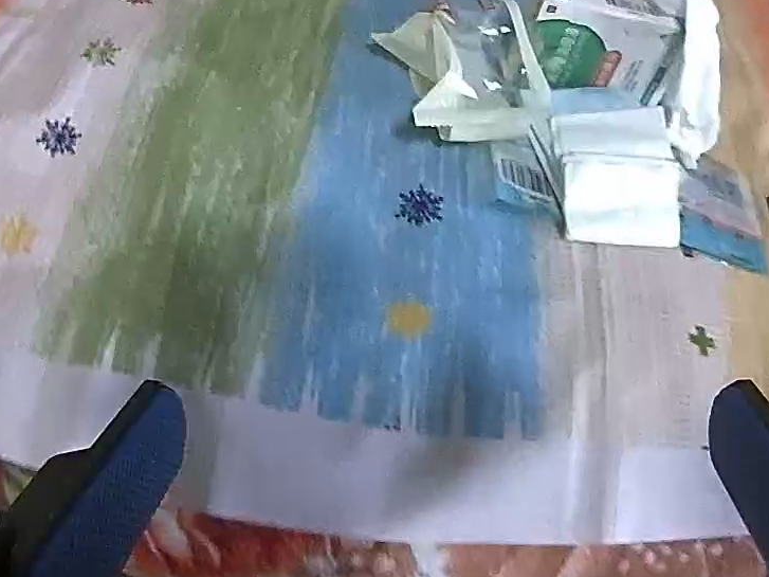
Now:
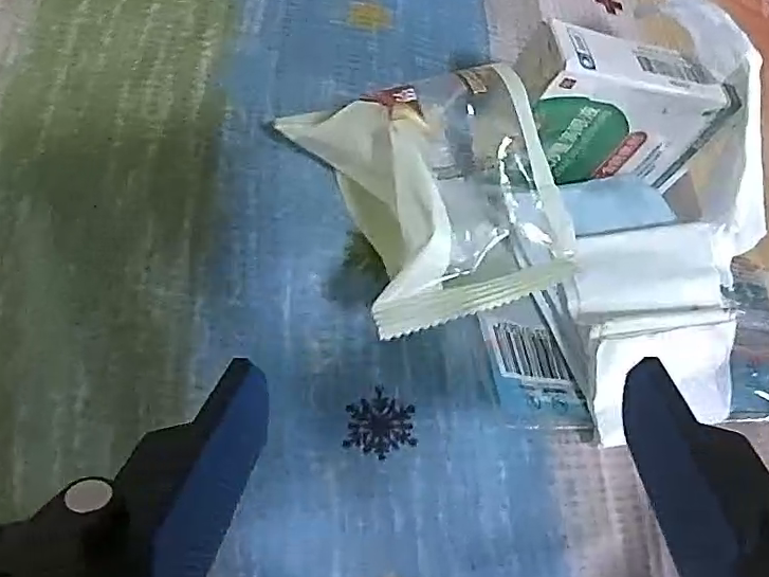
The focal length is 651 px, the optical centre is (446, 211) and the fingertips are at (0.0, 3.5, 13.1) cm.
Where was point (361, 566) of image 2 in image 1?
[392, 286]
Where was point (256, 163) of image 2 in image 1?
[359, 62]
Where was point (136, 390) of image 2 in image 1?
[270, 168]
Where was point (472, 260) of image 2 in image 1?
[477, 96]
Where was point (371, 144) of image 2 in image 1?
[424, 38]
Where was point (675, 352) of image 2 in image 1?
[627, 180]
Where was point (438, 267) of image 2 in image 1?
[452, 93]
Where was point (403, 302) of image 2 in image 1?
[431, 111]
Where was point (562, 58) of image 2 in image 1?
out of view
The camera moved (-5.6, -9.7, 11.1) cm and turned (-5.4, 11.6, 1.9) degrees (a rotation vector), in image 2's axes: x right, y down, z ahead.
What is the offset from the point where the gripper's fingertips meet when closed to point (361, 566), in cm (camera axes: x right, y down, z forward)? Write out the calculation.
Match in image 1: (392, 286)
Lens distortion: too large to triangulate
Estimated depth ~ 16.8 cm
Right of the camera ~ -2.5 cm
Down from the camera ~ 10.3 cm
From the fingertips = (right, down, depth) - fingertips = (-2.5, 10.3, 16.8) - (0.0, 3.5, 13.1) = (-2.5, 6.8, 3.7) cm
Would closing now pinch that exact spot? no
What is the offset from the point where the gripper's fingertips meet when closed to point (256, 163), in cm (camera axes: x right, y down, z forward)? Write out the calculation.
Match in image 1: (359, 62)
Lens distortion: small
Without the rotation = (359, 62) rotated by (5.4, -11.6, -1.9) degrees = (208, -8)
Disparity in y = -8 - 163 = -171 px
Pixels from centre = -8 - 211 = -219 px
Depth = (focal length * move down - pixels from centre * move ahead) / disparity = (651 * (-9.7) - (-219) * 11.1) / (-171) = (-6314.7 - (-2430.9)) / (-171) = -3883.8 / (-171) = 22.7 cm
Right of the camera ~ -6.8 cm
Down from the camera ~ -1.7 cm
From the fingertips = (right, down, depth) - fingertips = (-6.8, -1.7, 22.7) - (0.0, 3.5, 13.1) = (-6.8, -5.2, 9.6) cm
Would closing now pinch that exact spot? no
